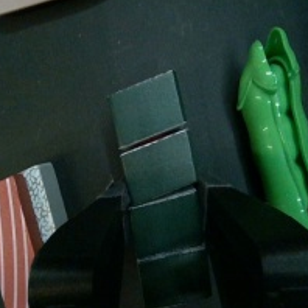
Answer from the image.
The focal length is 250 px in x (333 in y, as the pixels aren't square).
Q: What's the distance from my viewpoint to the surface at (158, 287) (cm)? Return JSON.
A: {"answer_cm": 12.1}
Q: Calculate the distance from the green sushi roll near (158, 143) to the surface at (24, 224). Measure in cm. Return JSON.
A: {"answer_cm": 7.9}
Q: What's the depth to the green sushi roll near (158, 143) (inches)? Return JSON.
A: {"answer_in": 4.8}
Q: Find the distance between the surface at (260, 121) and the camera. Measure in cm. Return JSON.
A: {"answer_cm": 13.8}
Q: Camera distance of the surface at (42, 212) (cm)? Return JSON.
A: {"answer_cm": 13.9}
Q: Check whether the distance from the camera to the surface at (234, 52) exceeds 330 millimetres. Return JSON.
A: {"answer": false}
